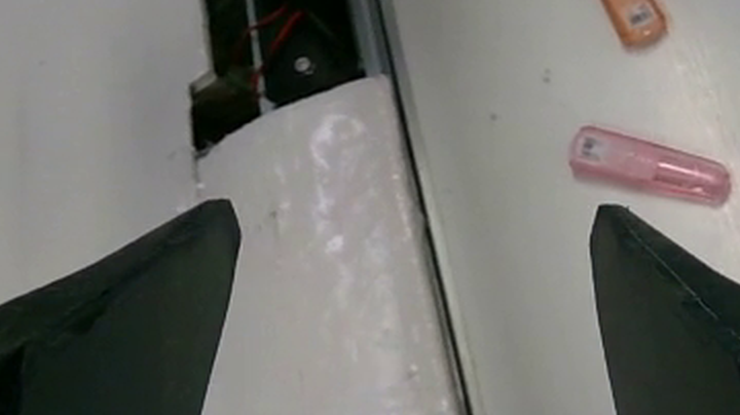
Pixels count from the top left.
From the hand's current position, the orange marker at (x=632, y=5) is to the right.
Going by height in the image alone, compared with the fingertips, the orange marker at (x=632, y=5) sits higher.
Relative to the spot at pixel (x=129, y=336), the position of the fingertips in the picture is higher.
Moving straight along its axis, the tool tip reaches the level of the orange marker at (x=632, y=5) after 0.268 m.
